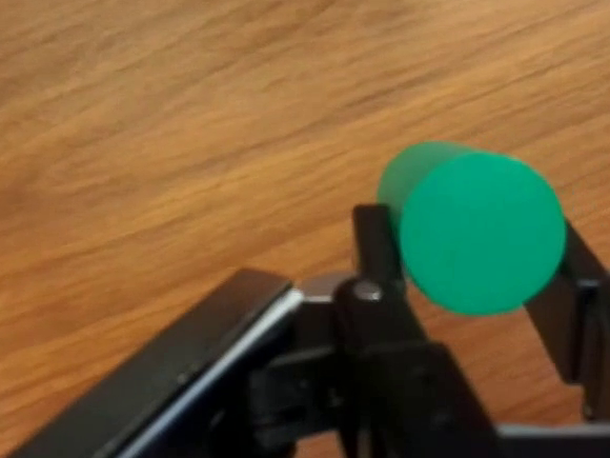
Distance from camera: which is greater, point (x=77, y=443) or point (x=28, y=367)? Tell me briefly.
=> That's point (x=28, y=367).
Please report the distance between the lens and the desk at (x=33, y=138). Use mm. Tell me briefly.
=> Approximately 251 mm.
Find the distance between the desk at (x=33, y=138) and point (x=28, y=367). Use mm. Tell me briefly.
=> Approximately 73 mm.
